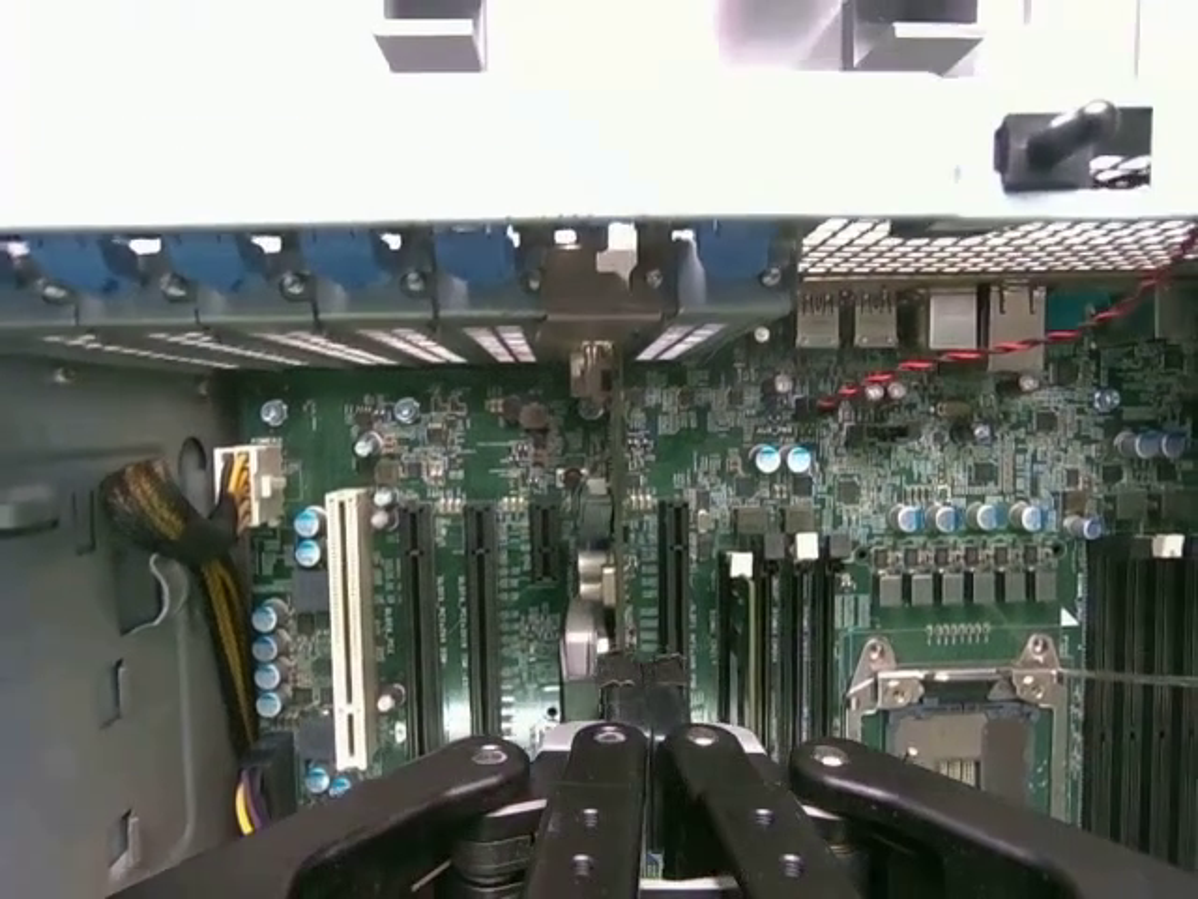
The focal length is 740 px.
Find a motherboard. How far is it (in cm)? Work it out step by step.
Pixel: (863, 566)
Endpoints: (251, 540), (1090, 560)
Apparent size = sqrt((1090 - 251)**2 + (560 - 540)**2) = 839 px
Actual size ~ 27.6 cm
Depth = focal length * actual size / apparent size = 740 * 27.6 / 839 = 24.3 cm
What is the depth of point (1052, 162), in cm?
8.7
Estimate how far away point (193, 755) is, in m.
0.212
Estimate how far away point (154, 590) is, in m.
0.191
